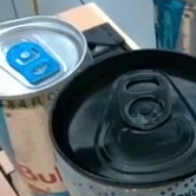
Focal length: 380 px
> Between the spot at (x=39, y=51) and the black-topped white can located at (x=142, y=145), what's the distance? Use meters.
0.087 meters
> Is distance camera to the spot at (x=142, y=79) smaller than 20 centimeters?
yep
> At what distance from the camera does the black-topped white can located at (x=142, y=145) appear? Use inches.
4.1 inches
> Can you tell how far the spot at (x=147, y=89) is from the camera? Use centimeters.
11.9 centimeters
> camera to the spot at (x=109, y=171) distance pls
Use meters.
0.101 meters
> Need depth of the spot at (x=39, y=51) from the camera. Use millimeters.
177 millimeters
